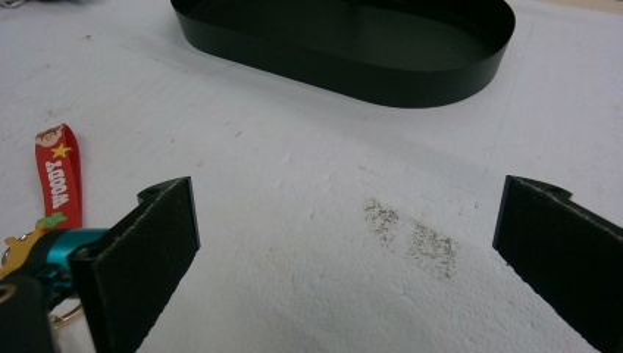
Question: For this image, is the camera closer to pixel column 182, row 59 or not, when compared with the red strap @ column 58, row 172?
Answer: no

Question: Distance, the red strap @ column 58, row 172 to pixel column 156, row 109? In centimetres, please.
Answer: 7.5 centimetres

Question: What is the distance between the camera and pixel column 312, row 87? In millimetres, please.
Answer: 237 millimetres

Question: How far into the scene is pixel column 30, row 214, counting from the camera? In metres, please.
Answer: 0.182 metres

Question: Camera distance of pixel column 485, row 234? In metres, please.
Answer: 0.157 metres

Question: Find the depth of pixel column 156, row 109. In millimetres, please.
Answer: 232 millimetres

